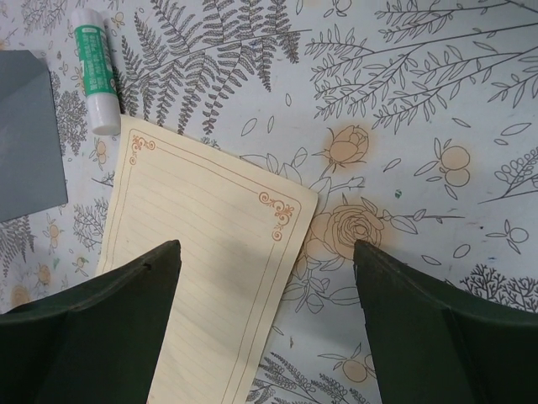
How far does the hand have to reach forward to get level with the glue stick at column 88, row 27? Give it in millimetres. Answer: 148 millimetres
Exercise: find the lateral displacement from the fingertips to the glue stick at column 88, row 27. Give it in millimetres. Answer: Left by 119 millimetres
